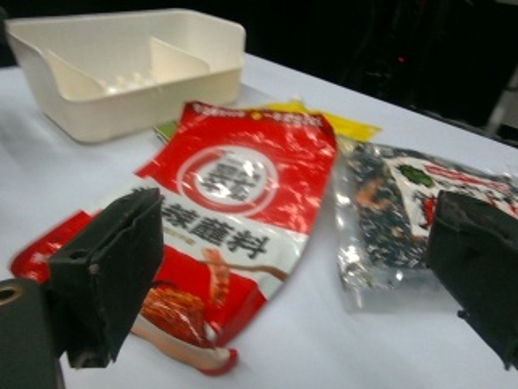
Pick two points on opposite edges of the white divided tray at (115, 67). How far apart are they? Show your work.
Actual size ≈ 22.8 cm
Edge pixels: (28, 82), (239, 69)
Size in pixels = √((239 − 28)² + (82 − 69)²) = 211 px
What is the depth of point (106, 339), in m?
0.067
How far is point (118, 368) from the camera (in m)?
0.178
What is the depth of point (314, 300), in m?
0.220
